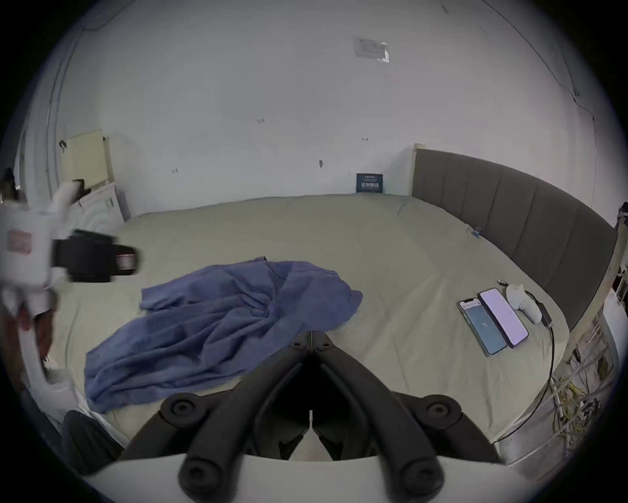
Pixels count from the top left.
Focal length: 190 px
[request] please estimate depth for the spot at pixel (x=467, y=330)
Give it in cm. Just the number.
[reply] 25.8
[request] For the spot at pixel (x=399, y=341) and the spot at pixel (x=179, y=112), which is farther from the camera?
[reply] spot at pixel (x=179, y=112)
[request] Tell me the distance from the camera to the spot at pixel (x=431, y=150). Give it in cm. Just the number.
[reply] 78.2
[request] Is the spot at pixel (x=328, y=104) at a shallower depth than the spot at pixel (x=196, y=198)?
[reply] yes
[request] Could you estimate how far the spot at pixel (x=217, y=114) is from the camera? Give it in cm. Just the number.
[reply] 80.4
